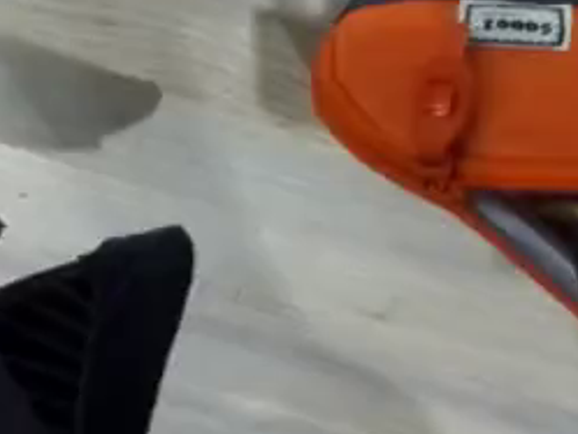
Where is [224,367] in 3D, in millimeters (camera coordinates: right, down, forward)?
(-30, 72, 416)

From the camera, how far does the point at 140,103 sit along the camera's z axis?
14.19 inches

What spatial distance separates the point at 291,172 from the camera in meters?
0.362

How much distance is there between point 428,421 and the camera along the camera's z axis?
1.341 ft

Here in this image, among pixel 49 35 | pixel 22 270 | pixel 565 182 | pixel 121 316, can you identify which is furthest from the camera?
pixel 22 270

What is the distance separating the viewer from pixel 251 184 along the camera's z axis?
1.206 ft

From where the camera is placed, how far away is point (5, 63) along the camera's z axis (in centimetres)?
36.4

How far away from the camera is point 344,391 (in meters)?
0.409

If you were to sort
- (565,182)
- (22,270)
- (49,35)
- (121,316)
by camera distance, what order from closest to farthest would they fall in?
(121,316) → (565,182) → (49,35) → (22,270)

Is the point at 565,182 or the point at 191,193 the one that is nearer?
the point at 565,182

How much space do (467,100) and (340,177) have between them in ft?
0.386

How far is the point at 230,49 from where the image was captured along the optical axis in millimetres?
342

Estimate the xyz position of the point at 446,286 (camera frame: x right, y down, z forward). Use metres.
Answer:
(0.070, 0.031, 0.373)

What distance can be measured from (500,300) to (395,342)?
0.053 meters

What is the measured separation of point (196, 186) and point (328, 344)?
0.097 meters

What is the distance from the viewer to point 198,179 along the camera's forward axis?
372 mm

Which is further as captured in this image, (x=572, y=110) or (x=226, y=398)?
(x=226, y=398)

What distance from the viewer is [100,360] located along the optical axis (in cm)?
15.0

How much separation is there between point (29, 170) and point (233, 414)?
0.152 metres

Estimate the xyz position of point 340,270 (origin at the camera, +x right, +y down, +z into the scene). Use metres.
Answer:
(0.023, 0.024, 0.379)

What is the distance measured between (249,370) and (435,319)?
0.309ft

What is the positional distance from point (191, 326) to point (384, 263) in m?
0.098

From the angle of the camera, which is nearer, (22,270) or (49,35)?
(49,35)
